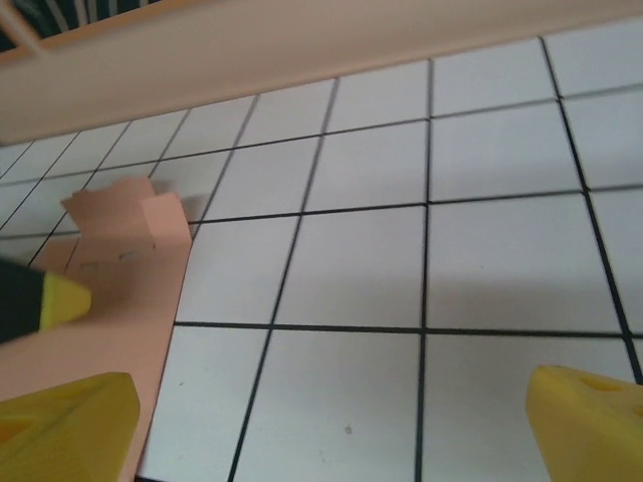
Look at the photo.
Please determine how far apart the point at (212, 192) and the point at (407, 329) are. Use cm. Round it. It comes to 24 cm.
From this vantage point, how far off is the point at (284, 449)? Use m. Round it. It's roughly 0.22 m from the lens.
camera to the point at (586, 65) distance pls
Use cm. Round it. About 32 cm.
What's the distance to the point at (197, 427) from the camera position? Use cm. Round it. That's 24 cm.
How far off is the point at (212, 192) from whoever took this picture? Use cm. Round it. Roughly 38 cm.
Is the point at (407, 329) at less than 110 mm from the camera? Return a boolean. false
